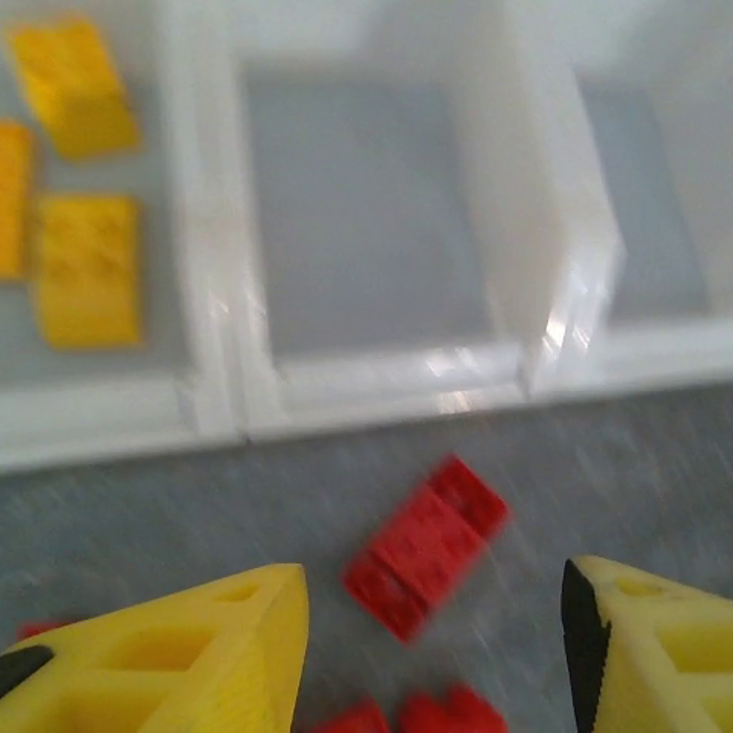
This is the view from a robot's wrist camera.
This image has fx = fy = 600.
- What length does the yellow-orange lego located at (86, 298) have? Roughly is fine.
- Approximately 6 cm
